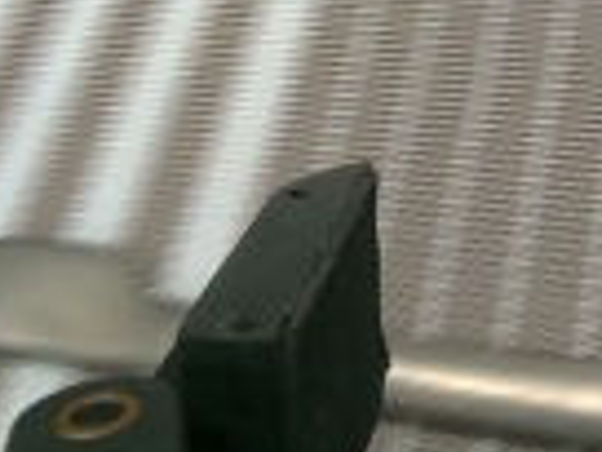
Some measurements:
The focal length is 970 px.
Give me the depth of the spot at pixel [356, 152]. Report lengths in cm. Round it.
18 centimeters
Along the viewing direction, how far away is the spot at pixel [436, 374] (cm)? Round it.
15 centimeters
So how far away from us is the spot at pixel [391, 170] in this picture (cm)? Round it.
17 centimeters
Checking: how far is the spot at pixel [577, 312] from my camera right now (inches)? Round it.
6 inches
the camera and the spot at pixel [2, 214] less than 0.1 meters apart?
no
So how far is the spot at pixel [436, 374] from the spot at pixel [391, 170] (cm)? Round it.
4 centimeters
